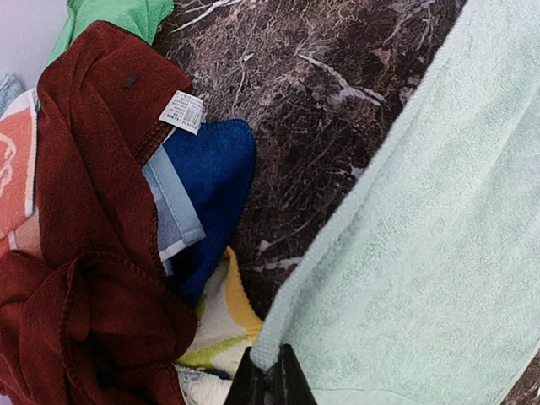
The estimated depth of point <407, 207> from the camera is 151 mm.
In this image, the depth of point <228, 175> is roughly 195 mm.
Point <345, 261> lies at a distance from point <58, 329> of about 167 mm.
